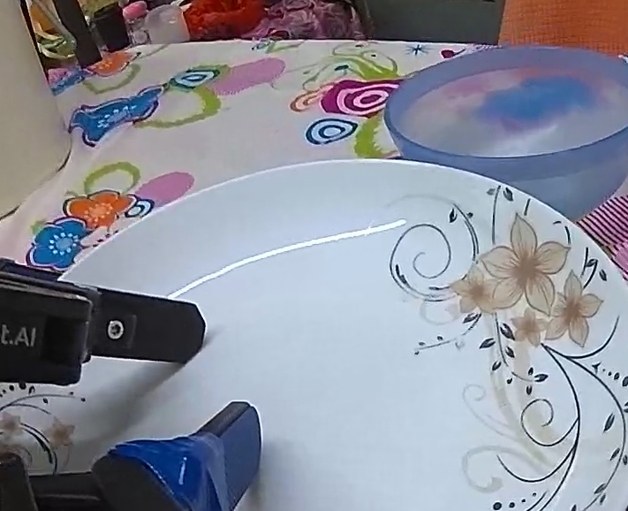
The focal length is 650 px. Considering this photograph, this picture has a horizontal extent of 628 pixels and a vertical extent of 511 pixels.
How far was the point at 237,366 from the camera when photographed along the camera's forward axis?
181mm

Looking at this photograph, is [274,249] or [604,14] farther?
[604,14]

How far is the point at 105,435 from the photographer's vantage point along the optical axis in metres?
0.179

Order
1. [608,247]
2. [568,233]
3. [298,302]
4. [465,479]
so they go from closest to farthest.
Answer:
[465,479] < [568,233] < [298,302] < [608,247]

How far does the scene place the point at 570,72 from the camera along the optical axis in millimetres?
260

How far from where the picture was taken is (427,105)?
0.264 m

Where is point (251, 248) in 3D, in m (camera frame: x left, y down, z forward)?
(0.020, -0.002, 0.206)

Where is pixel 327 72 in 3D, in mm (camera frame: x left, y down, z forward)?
(-6, -118, 417)

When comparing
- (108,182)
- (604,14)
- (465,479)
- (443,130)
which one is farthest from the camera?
(604,14)

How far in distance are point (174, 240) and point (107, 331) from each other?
2.17 inches

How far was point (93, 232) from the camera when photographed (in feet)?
1.081

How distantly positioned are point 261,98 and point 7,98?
0.164 meters

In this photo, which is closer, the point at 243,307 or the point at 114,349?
the point at 114,349

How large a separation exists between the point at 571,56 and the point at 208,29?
128.1 cm

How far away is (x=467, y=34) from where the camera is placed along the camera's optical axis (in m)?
1.484

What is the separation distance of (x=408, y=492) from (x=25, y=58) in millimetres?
357

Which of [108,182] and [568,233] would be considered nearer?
[568,233]

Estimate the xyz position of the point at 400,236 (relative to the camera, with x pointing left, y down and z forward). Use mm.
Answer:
(-25, -6, 194)

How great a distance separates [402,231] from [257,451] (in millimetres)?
80

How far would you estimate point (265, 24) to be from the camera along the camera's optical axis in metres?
1.437

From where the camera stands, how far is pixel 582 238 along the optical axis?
15.6 centimetres

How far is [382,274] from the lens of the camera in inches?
7.50

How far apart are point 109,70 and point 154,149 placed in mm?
223
